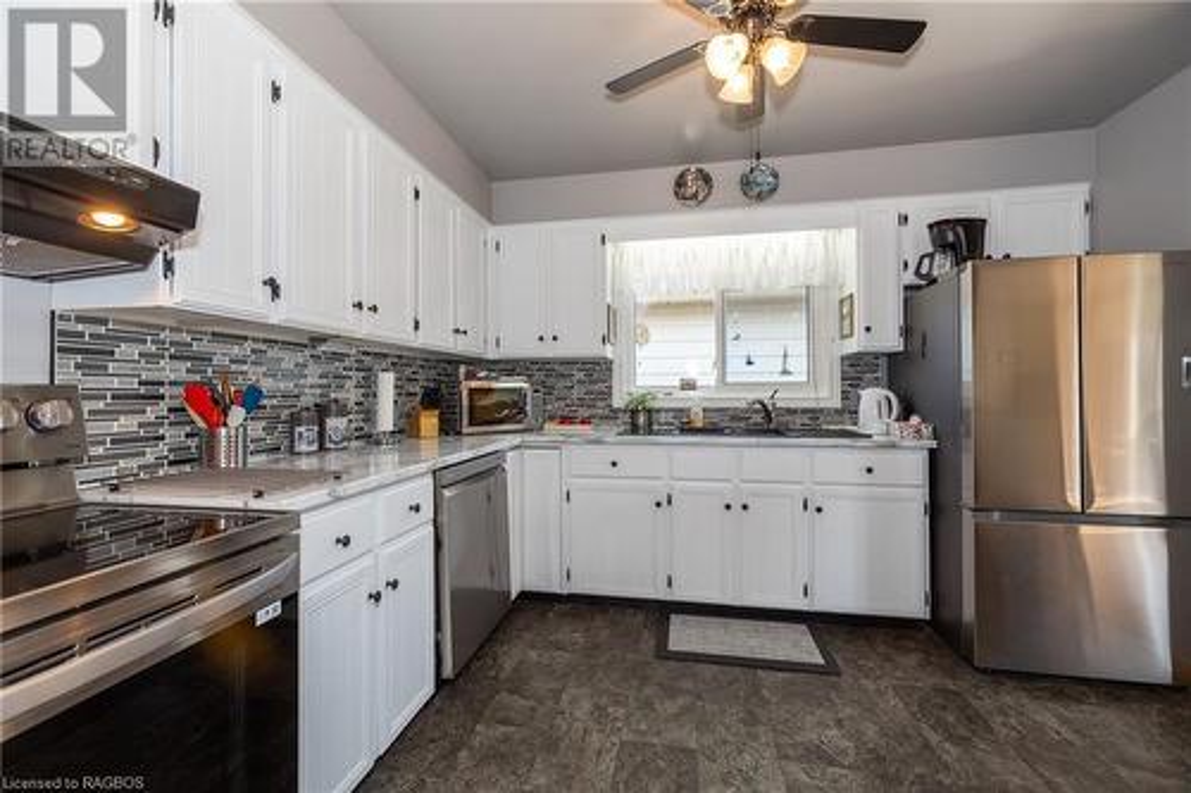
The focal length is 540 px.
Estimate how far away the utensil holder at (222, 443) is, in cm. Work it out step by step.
Opposite edges: (200, 446), (249, 446)
True span ~ 15.0 cm
Span in pixels = 249 - 200 = 49 px
Depth = focal length * true span / span in pixels = 540 * 15.0 / 49 = 165.3 cm
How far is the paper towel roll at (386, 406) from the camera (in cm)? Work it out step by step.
Opposite edges: (386, 371), (384, 433)
True span ~ 28.7 cm
Span in pixels = sqrt((386 - 384)**2 + (433 - 371)**2) = 62 px
Depth = focal length * true span / span in pixels = 540 * 28.7 / 62 = 250.0 cm
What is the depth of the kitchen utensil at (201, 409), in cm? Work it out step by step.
Opposite edges: (190, 381), (216, 430)
True span ~ 16.6 cm
Span in pixels = sqrt((216 - 190)**2 + (430 - 381)**2) = 55 px
Depth = focal length * true span / span in pixels = 540 * 16.6 / 55 = 163.0 cm
